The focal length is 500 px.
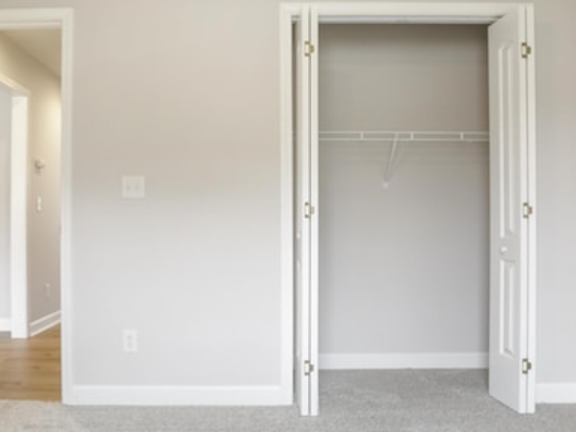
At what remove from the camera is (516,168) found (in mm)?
2776

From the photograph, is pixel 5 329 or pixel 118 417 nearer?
pixel 118 417

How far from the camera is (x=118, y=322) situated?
269 cm

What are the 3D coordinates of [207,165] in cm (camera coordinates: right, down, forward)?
(-45, -28, 278)

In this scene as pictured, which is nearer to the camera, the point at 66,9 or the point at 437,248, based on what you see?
the point at 66,9

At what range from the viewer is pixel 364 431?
2.38 m

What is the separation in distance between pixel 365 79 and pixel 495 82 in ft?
3.03

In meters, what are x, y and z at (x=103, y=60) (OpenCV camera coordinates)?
(-1.02, -0.86, 2.76)

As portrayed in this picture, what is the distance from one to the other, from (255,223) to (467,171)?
1.71m

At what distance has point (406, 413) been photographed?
2.64 meters

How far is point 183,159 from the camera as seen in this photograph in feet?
9.10

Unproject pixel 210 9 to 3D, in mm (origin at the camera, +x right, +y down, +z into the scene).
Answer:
(-439, -1135, 2828)

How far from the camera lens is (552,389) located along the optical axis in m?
2.91

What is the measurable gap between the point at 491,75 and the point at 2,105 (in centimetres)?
428

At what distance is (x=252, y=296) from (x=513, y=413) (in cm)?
148

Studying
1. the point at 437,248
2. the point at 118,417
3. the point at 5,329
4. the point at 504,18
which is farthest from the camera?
the point at 5,329

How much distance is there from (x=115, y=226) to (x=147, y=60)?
0.94 metres

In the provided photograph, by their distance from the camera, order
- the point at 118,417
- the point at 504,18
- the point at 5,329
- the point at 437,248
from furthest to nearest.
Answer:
the point at 5,329, the point at 437,248, the point at 504,18, the point at 118,417

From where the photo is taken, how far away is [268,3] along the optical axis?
2859 mm

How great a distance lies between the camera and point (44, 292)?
4.73 m

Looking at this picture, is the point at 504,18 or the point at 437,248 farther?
the point at 437,248

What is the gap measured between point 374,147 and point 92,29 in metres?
1.98

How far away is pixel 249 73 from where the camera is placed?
282cm
